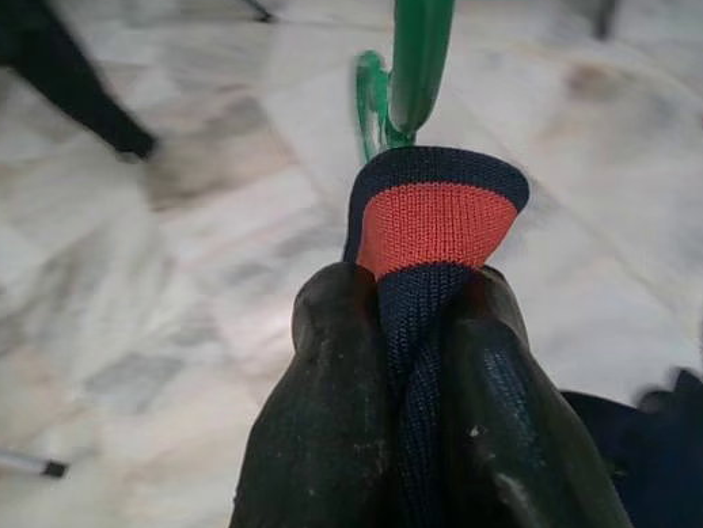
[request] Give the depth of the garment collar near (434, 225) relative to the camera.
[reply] 7.4 centimeters.
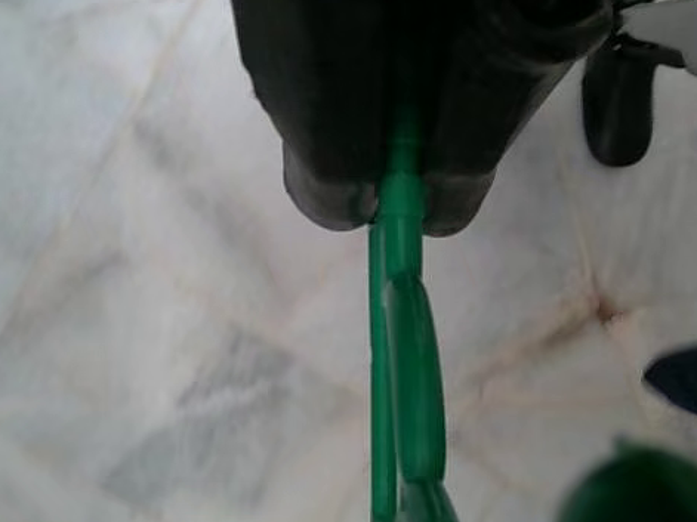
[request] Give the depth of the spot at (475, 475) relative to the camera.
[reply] 65.6 centimeters.
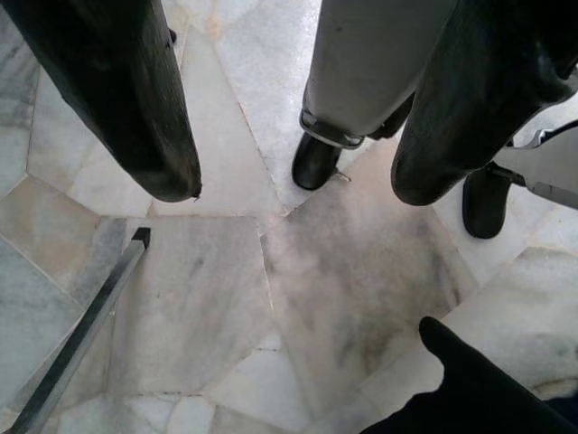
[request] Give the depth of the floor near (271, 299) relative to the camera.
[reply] 62.7 centimeters.
